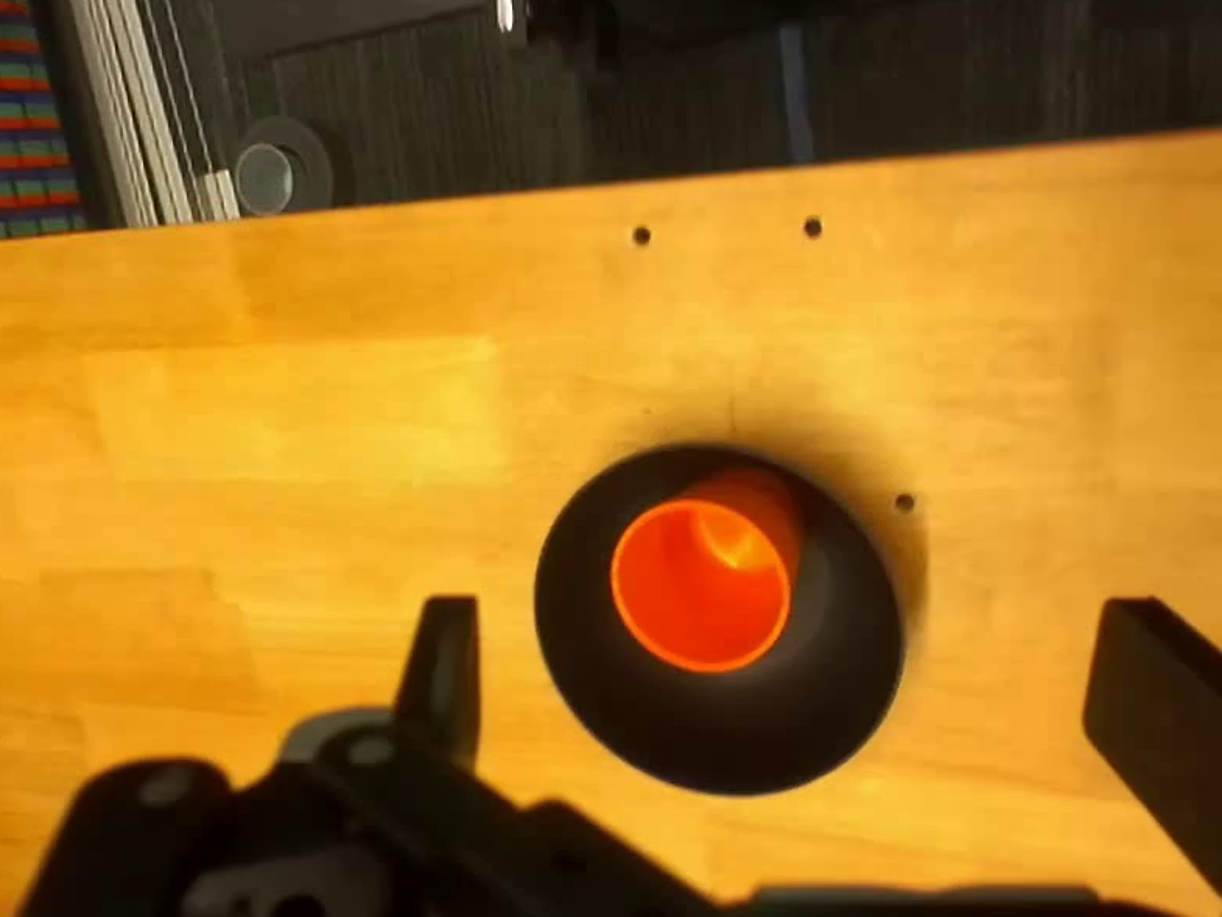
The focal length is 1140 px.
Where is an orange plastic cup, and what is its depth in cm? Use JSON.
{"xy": [702, 565], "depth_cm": 55.4}
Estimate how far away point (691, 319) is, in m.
0.549
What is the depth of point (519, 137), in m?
1.387
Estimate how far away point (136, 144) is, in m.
1.507
